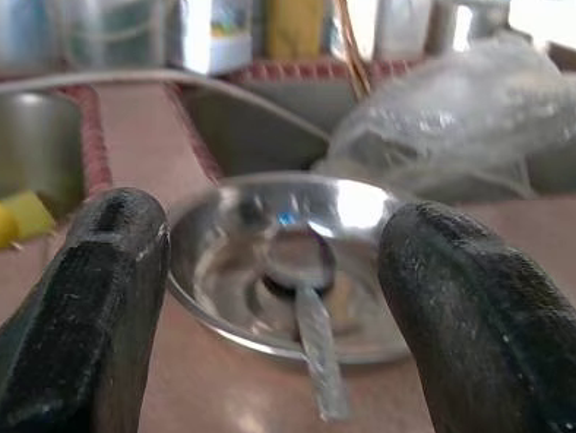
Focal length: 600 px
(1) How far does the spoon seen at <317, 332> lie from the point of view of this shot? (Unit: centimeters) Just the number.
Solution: 24.1
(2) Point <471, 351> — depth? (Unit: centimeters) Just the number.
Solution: 7.4
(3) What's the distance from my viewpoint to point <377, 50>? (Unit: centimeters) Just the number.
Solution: 68.6
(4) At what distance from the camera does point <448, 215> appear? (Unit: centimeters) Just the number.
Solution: 9.3
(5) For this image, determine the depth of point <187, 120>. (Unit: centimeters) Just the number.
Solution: 47.7
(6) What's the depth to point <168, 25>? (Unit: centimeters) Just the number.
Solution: 57.1
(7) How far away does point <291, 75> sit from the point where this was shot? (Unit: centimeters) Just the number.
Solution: 64.1
